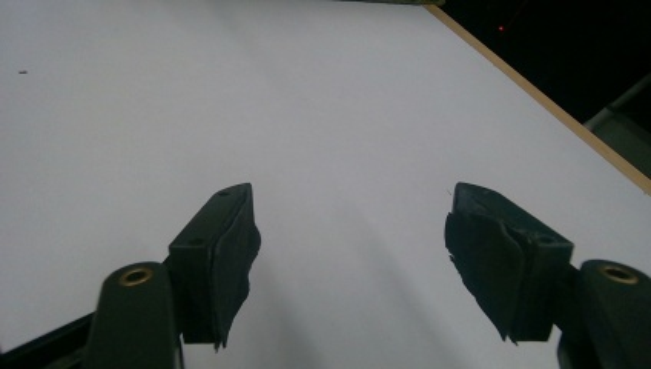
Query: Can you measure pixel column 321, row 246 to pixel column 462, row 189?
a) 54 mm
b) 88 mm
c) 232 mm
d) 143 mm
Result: b
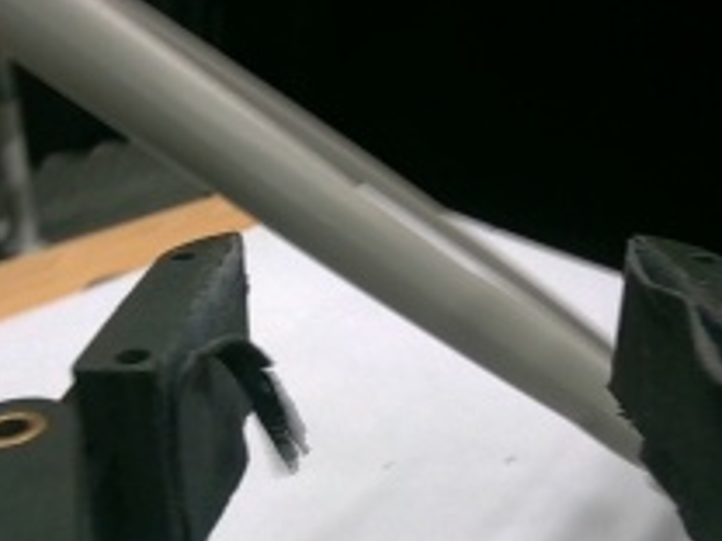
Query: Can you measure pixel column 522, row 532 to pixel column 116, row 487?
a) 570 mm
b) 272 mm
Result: b
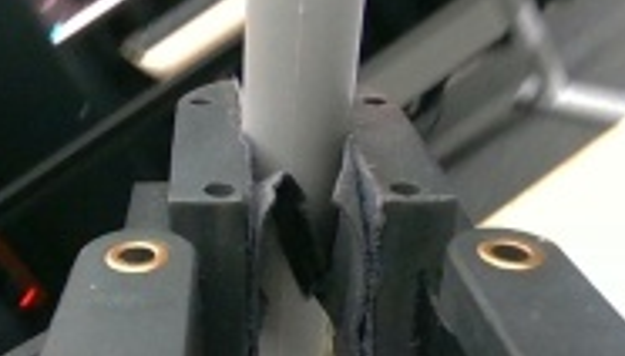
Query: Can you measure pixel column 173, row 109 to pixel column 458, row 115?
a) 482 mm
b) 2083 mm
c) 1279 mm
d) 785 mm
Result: c
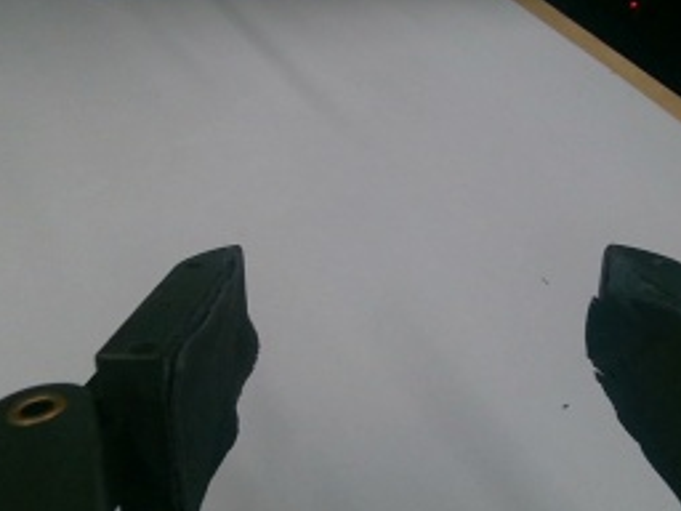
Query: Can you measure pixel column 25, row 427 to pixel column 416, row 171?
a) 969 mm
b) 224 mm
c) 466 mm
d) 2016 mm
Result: b
